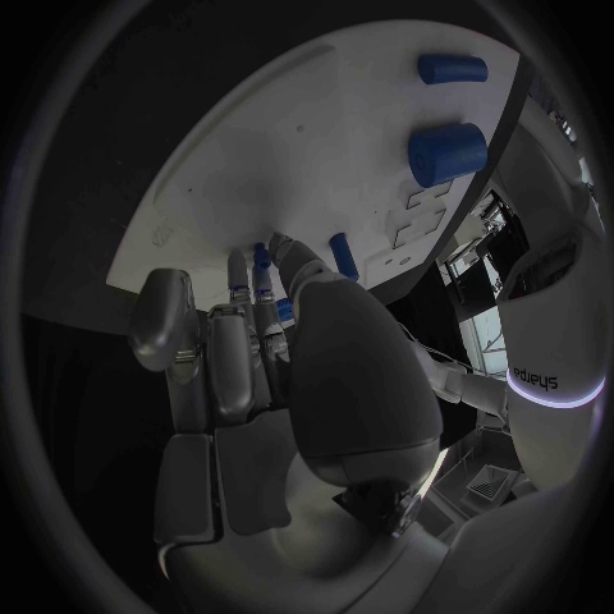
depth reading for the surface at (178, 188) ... 6.4 cm.
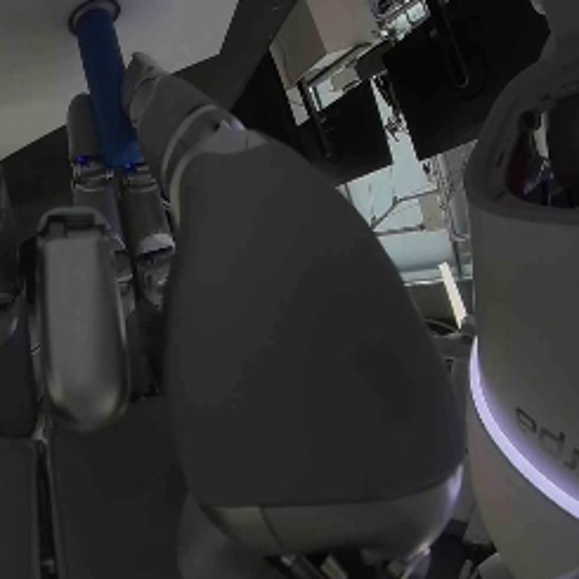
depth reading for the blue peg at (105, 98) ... 9.3 cm.
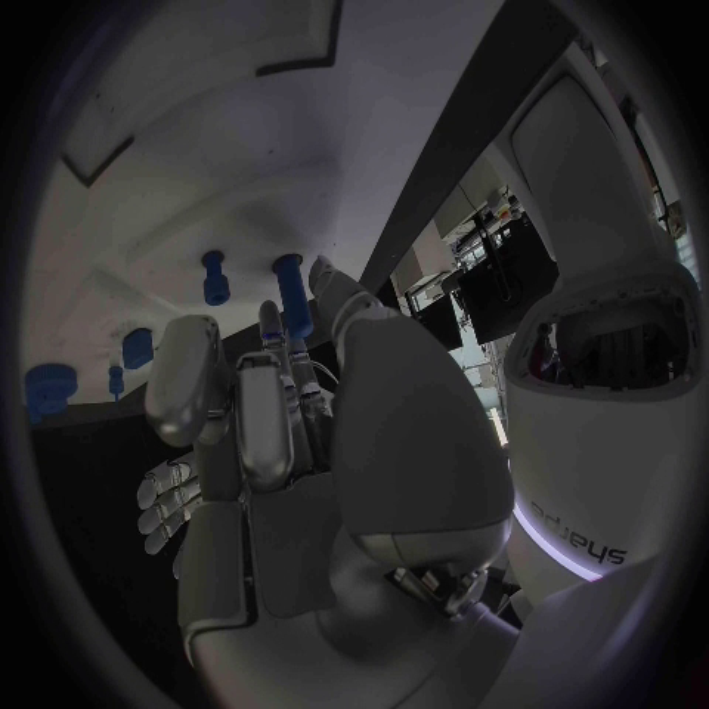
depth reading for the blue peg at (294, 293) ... 11.7 cm.
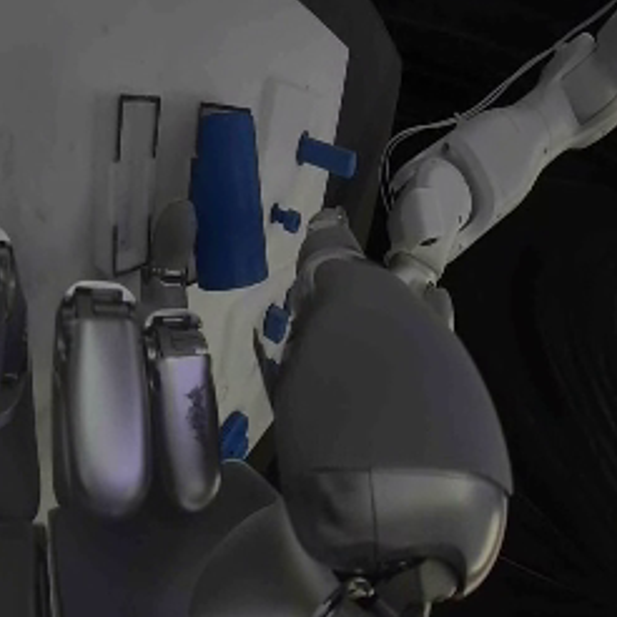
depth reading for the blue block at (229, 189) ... 13.4 cm.
